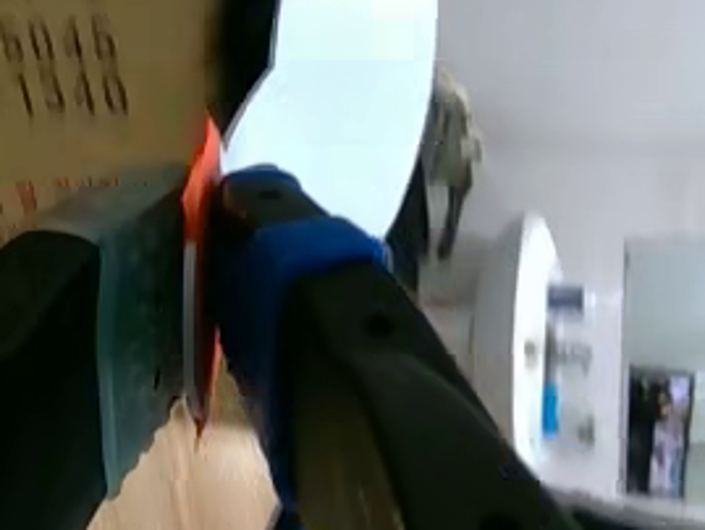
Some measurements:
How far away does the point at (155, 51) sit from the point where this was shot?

Around 0.138 meters

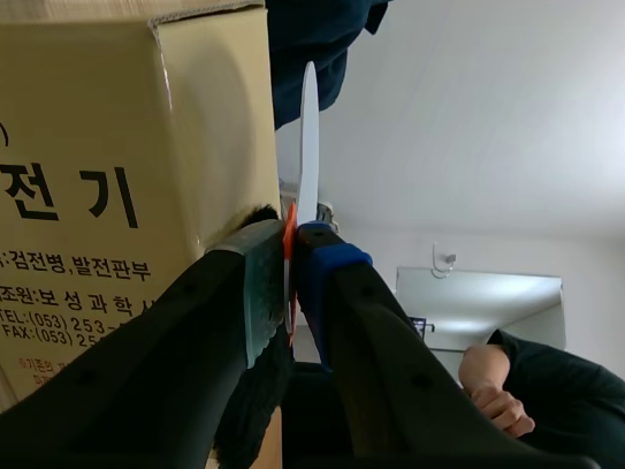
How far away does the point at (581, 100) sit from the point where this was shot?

Around 1.307 meters

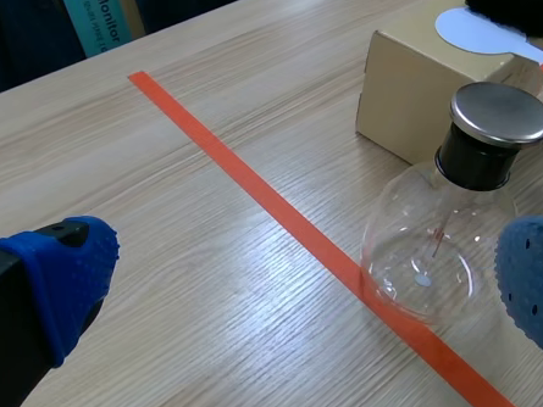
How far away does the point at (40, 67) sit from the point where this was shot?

Around 0.556 meters

